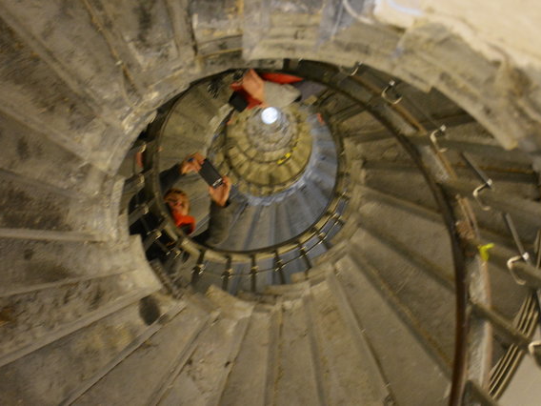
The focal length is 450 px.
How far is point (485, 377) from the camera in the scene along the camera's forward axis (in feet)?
8.19

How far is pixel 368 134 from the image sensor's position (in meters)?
4.02

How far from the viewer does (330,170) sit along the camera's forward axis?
6.60 meters

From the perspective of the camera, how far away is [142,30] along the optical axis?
215 cm

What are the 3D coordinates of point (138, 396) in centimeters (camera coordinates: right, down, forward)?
(-87, 128, 298)

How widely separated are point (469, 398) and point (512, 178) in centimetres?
149

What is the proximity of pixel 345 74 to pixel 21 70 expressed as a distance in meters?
1.94

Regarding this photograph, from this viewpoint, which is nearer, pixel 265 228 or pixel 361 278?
pixel 361 278

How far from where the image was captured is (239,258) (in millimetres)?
4866

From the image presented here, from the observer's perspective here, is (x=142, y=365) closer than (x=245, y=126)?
Yes

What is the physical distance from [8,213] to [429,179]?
7.64 ft

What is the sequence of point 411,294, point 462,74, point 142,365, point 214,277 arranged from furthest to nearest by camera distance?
1. point 214,277
2. point 411,294
3. point 142,365
4. point 462,74

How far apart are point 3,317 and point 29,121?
0.96 metres

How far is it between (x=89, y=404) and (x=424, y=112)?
8.61 feet

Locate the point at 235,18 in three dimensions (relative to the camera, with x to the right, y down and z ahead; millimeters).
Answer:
(-162, -858, 2097)

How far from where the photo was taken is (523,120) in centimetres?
165

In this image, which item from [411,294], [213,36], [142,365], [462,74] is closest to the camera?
[462,74]

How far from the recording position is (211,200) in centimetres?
568

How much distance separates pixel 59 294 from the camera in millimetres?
2539

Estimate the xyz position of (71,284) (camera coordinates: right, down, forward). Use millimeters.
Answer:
(-1155, 474, 2629)

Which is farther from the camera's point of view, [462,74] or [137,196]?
[137,196]

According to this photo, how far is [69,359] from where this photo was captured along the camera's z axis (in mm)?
2594

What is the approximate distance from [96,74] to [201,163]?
8.64ft
